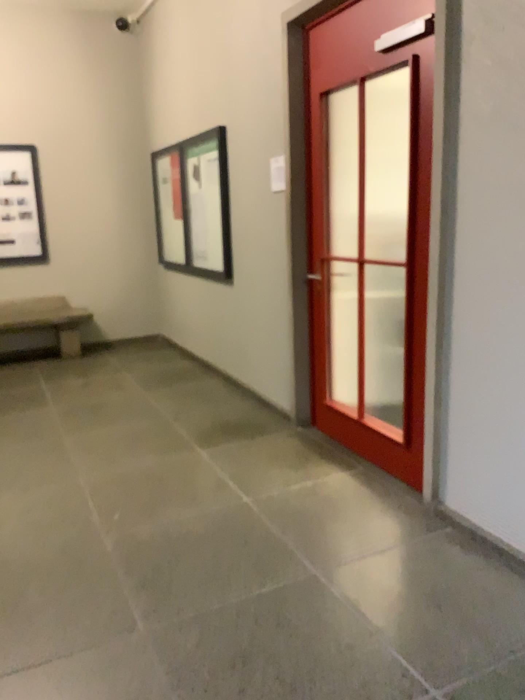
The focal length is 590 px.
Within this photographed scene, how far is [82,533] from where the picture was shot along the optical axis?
2645 mm

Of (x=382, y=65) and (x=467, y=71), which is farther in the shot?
(x=382, y=65)

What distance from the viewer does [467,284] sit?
7.67 ft

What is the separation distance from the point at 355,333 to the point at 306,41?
5.59ft

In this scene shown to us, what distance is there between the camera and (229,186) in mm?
4523

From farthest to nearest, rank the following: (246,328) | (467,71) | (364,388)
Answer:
(246,328)
(364,388)
(467,71)

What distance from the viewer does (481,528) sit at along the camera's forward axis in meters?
2.40

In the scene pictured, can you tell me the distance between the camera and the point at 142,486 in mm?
3078

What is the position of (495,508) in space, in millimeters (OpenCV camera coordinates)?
(929, 662, 2330)

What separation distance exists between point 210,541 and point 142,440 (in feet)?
4.29

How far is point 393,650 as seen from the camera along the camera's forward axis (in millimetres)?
1874

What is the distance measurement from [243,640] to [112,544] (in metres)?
0.85

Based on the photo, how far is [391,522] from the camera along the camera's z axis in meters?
2.64

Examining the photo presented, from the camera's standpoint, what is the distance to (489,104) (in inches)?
83.3

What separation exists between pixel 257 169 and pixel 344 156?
1.02 metres

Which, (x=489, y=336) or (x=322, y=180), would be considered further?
(x=322, y=180)

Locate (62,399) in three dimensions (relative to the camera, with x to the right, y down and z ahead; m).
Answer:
(-1.56, 0.45, 4.59)

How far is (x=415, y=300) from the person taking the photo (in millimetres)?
2529

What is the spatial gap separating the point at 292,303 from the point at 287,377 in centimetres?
51

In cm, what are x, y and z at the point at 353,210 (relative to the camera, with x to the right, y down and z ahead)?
(48, -69, 305)

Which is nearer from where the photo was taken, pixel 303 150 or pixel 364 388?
pixel 303 150

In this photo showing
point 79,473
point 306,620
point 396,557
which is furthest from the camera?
point 79,473

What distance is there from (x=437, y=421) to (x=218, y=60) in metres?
3.26
